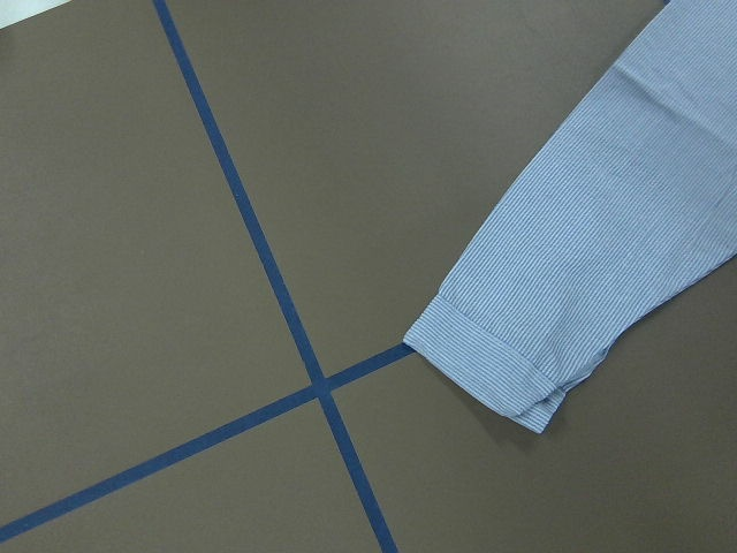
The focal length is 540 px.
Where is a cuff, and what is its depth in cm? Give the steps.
Location: (479, 362)
Edge pixels: (421, 318), (551, 415)
Span in the image = √((551 − 421)² + (415 − 318)²) = 162 px
Physical span ≈ 11.3 cm
Distance from the camera = focal length × physical span / span in the image = 540 × 11.3 / 162 = 37.7 cm
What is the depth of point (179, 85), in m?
0.447
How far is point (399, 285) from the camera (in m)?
0.405
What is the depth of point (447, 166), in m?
0.426
